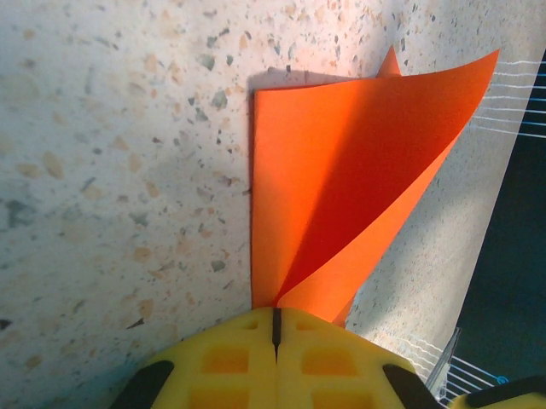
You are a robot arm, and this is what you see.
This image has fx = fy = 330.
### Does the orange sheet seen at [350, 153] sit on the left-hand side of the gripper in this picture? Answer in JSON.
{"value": false}

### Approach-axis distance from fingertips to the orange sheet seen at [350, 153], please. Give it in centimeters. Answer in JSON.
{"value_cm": 2.4}

